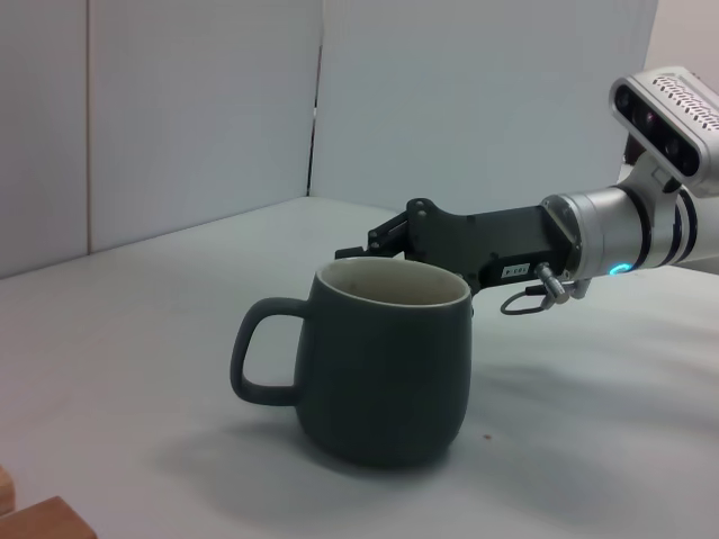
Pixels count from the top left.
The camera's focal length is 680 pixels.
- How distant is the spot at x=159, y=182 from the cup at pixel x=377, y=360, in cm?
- about 42.1 centimetres
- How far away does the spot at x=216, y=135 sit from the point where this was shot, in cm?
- about 72.5 centimetres
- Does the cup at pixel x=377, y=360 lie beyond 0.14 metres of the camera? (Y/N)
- Y
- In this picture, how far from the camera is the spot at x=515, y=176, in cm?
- about 84.0 centimetres
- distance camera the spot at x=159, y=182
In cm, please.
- about 66.2 centimetres
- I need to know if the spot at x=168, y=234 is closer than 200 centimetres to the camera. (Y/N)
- Y
